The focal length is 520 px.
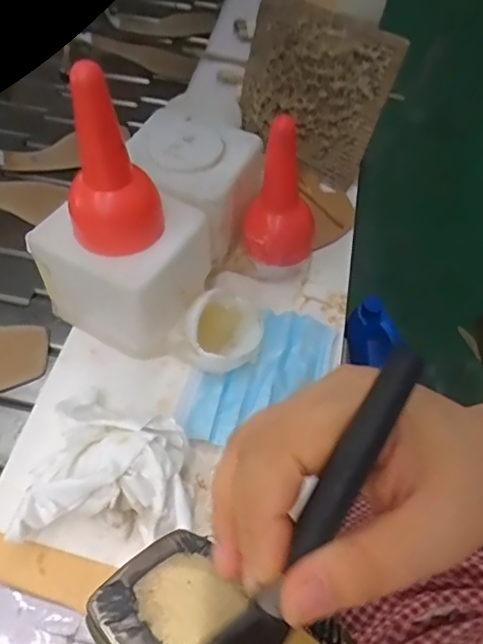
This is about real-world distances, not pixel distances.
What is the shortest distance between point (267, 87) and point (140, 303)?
340 millimetres

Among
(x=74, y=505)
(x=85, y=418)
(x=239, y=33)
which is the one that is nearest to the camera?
(x=74, y=505)

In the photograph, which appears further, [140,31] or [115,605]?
[140,31]

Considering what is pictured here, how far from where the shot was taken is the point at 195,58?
2.465ft

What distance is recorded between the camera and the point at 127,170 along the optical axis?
1.229 ft

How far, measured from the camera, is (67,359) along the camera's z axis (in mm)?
473

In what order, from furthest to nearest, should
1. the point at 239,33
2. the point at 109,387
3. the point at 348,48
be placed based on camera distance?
the point at 239,33
the point at 348,48
the point at 109,387

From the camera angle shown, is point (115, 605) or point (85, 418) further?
point (85, 418)

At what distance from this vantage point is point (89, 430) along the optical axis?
15.66 inches

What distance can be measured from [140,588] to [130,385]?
26.2 cm

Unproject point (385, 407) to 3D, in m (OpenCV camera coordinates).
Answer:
(0.046, 0.027, 0.164)

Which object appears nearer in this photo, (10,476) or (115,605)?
(115,605)

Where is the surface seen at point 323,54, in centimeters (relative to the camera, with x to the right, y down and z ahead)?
(8.7, -28.5, 55.0)

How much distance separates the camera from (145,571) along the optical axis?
0.215 m

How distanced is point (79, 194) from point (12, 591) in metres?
0.289

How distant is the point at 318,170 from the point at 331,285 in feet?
0.531

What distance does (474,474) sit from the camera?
0.598 feet

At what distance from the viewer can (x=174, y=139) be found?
0.471 meters

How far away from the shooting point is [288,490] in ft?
0.543

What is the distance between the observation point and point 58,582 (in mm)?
371

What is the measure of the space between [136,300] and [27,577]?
21.5 centimetres

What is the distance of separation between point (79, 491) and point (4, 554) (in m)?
0.081

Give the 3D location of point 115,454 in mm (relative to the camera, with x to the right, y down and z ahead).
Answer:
(-91, 95, 370)
